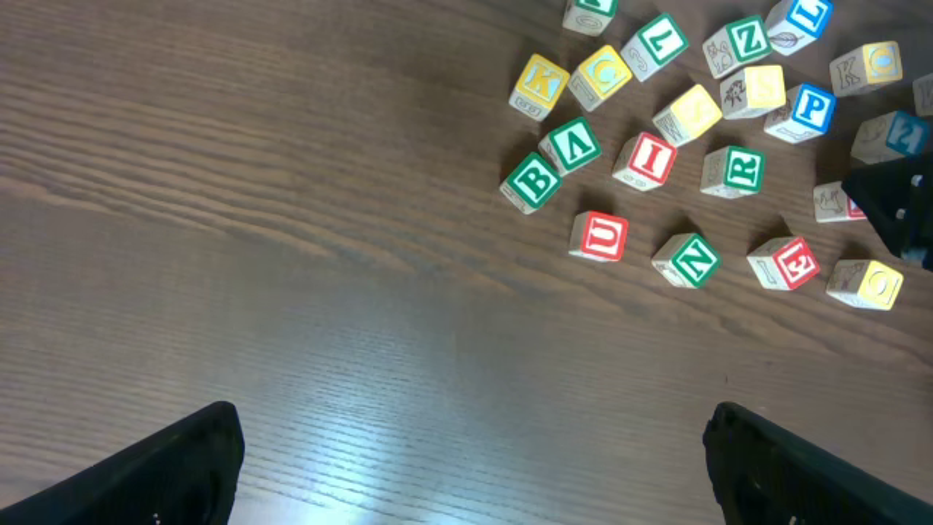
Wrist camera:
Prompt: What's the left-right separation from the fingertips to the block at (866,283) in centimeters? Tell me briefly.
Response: Close to 29.7 cm right.

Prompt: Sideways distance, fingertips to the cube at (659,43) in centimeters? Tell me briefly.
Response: Maybe 13.6 cm right.

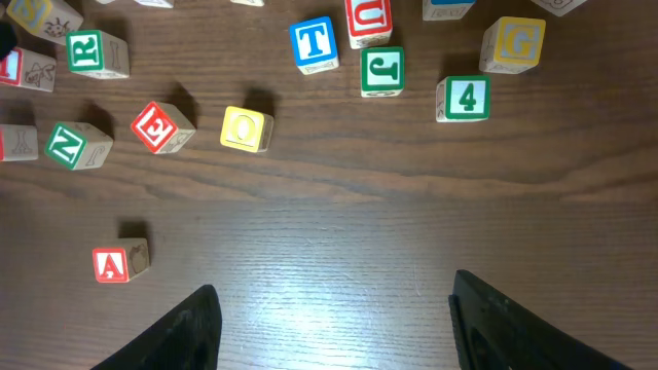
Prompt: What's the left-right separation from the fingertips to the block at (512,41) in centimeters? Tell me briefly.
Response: Close to 12.5 cm right.

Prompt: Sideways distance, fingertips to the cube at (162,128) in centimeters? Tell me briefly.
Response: Maybe 12.6 cm left.

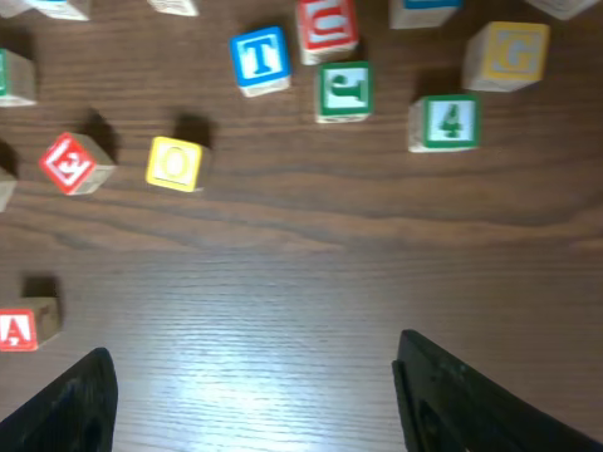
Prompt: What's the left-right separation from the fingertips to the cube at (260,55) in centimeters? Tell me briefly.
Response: Close to 0.9 cm right.

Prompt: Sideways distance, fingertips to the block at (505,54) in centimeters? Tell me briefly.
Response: Maybe 14.4 cm right.

